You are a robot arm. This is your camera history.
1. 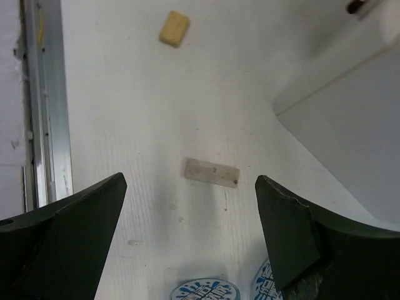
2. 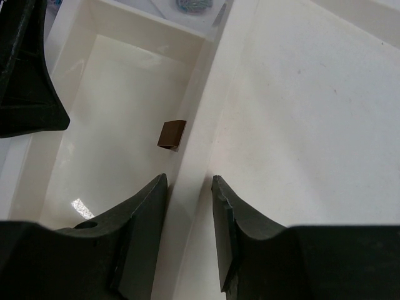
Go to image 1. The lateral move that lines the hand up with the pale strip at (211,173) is 2 centimeters right.
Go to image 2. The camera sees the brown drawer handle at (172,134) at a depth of 18 centimeters.
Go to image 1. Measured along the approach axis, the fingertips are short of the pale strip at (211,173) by 7 centimeters.
